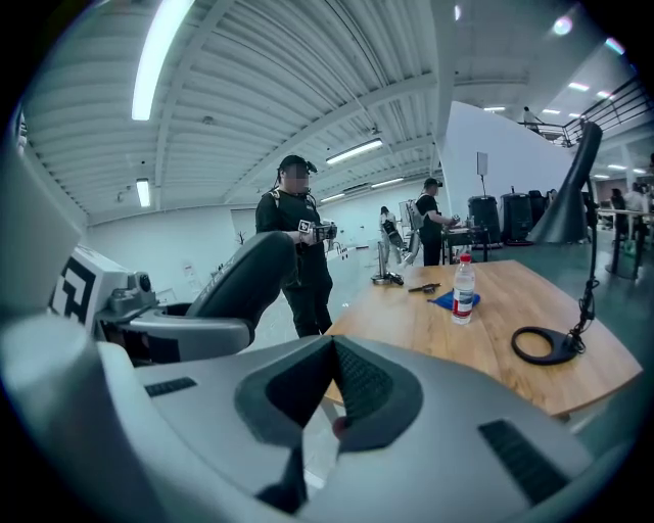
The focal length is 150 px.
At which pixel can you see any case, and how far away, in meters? (245, 273), 0.12 m
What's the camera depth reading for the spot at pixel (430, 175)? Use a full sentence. The camera depth at the spot at pixel (430, 175) is 4.30 m.
